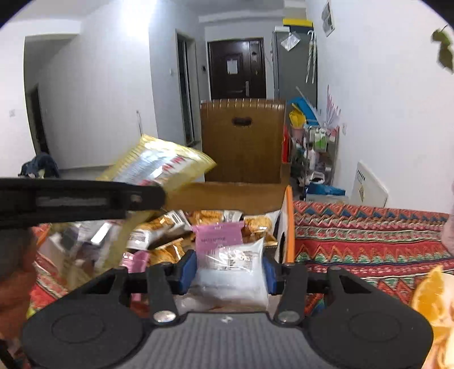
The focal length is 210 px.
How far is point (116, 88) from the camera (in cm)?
218.0
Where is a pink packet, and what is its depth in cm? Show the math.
Location: (218, 236)
Edge pixels: (195, 241), (242, 235)
Apparent size = sqrt((242 - 195)^2 + (241 - 235)^2) = 47 px
Real size: about 6.1 cm
Distance from the camera = focal length * real size / apparent size = 210 * 6.1 / 47 = 27.3 cm
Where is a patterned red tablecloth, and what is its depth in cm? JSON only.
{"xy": [369, 236], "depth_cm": 28.5}
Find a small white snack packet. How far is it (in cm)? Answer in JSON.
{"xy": [230, 270], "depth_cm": 12.1}
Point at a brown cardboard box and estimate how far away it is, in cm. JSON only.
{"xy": [227, 196], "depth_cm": 32.8}
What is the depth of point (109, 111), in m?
2.376
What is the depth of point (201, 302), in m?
0.111
